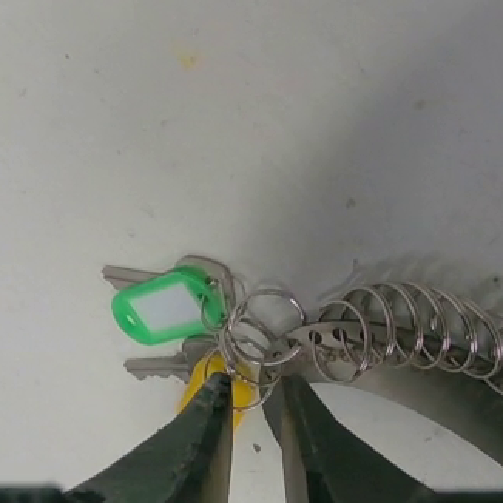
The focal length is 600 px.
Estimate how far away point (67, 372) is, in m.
0.249
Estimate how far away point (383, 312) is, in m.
0.160
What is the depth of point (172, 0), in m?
0.148
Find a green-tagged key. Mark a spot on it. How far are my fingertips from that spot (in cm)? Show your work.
Where the fingertips would meet: pixel (257, 390), depth ≈ 14.9 cm
Green-tagged key: pixel (176, 306), depth ≈ 19.7 cm
Forward = object depth − fingertip depth = 19.7 − 14.9 = 4.8 cm
Right of the fingertips ≈ -2.7 cm
Down from the fingertips ≈ -2.2 cm
Distance = √(forward² + right² + down²) = √(4.8² + (-2.7)² + (-2.2)²) = 5.9 cm
